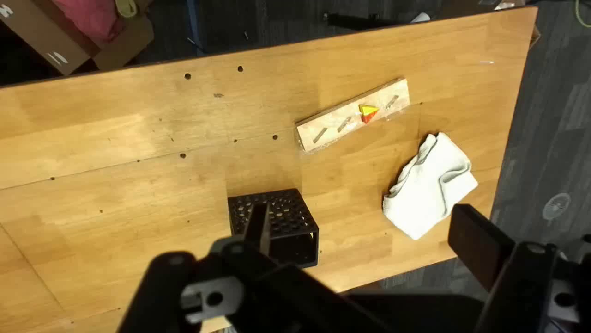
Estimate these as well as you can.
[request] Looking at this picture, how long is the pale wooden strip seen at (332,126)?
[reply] My estimate is 21.7 centimeters.
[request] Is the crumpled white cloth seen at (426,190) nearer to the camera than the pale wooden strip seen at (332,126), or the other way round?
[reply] Going with the pale wooden strip.
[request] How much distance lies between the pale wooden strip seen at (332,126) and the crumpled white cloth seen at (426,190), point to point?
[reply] My estimate is 28.5 centimeters.
